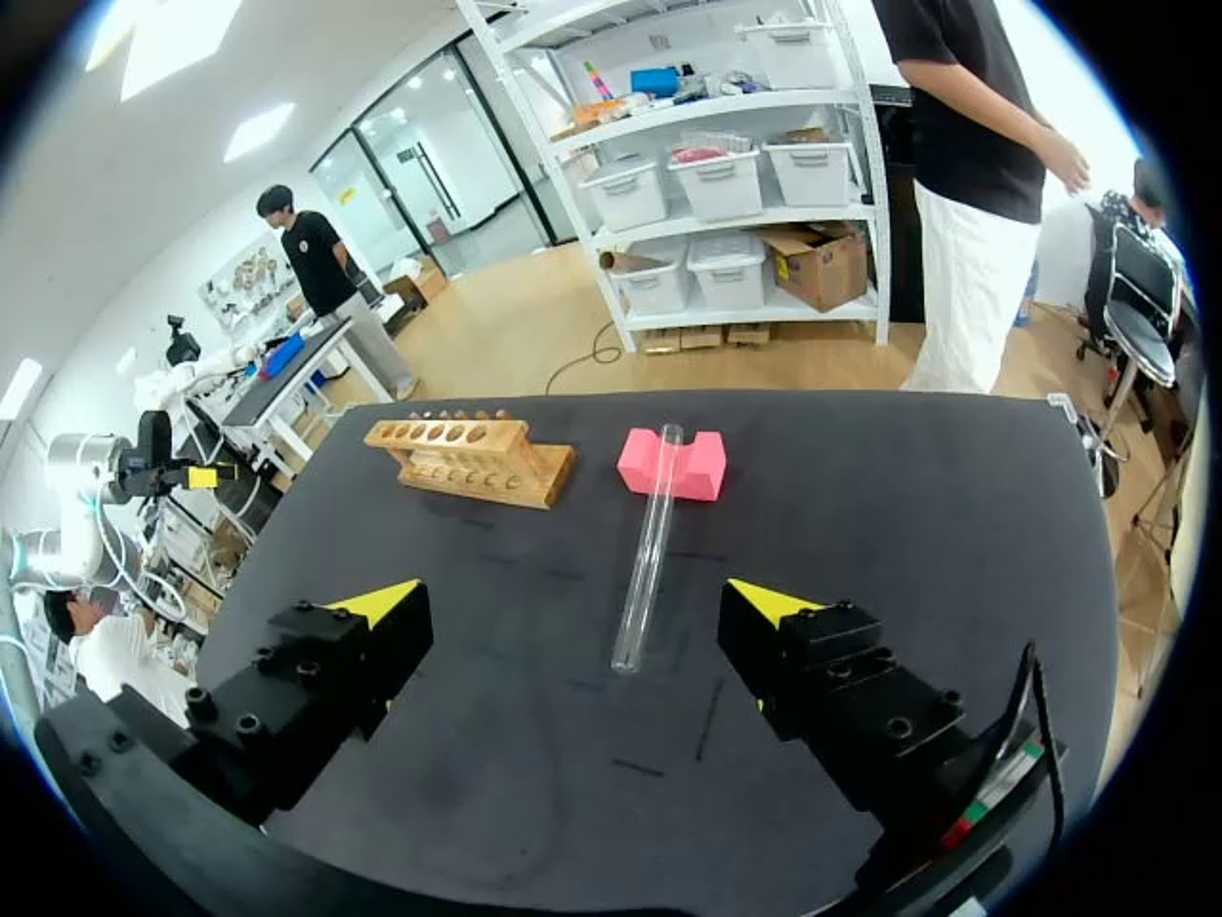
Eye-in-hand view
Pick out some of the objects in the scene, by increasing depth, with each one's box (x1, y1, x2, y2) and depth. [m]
pink block: [617, 428, 726, 501], 0.295 m
wooden test tube rack: [365, 411, 577, 510], 0.392 m
white plastic bin: [762, 143, 855, 206], 0.919 m
white plastic bin: [668, 149, 764, 222], 1.036 m
cardboard box: [756, 222, 867, 311], 1.144 m
white plastic bin: [579, 155, 666, 231], 1.231 m
white metal shelf: [592, 178, 874, 248], 1.245 m
white plastic bin: [687, 233, 766, 311], 1.340 m
white metal shelf: [626, 279, 878, 331], 1.389 m
white plastic bin: [609, 239, 691, 315], 1.539 m
cardboard box: [680, 325, 724, 350], 1.645 m
blue object: [260, 332, 304, 378], 1.646 m
cardboard box: [382, 256, 449, 306], 3.704 m

